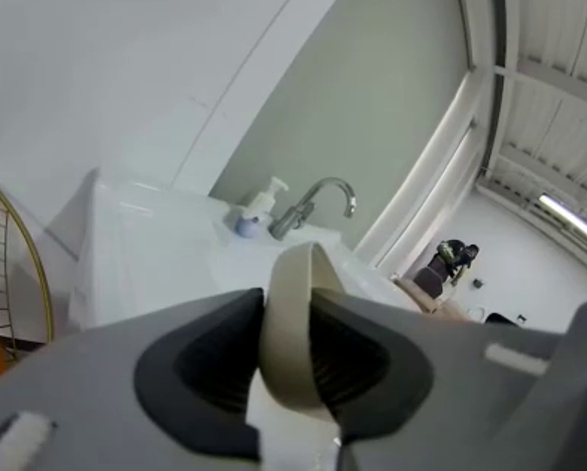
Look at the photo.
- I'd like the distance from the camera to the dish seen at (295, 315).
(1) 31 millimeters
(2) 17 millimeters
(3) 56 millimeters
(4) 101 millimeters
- 4
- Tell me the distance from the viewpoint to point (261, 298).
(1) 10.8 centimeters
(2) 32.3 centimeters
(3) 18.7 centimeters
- 1
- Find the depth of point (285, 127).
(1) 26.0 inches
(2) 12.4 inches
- 1
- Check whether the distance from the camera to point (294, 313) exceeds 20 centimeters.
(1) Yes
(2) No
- 2
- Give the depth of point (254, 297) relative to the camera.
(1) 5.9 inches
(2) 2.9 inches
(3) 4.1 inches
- 3
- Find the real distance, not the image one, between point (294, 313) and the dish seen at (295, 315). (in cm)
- 0.1 centimeters
